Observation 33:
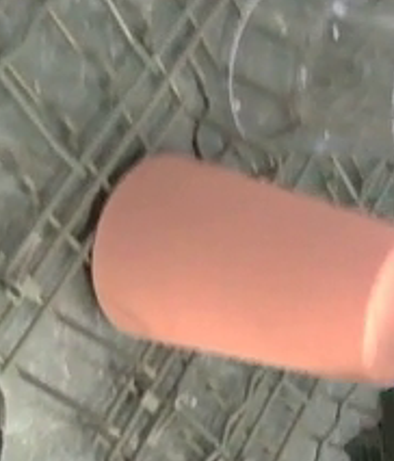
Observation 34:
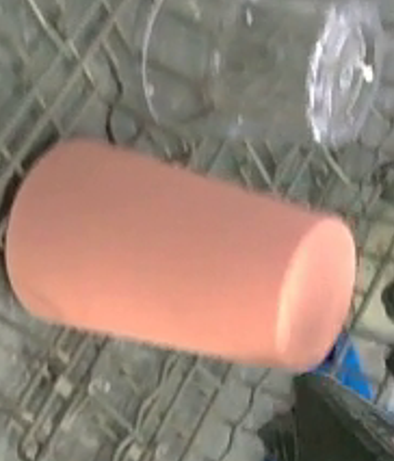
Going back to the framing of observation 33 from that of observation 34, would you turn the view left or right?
Left.
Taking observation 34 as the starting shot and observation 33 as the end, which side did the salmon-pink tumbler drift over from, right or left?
Left.
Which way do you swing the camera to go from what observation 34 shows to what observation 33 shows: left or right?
Left.
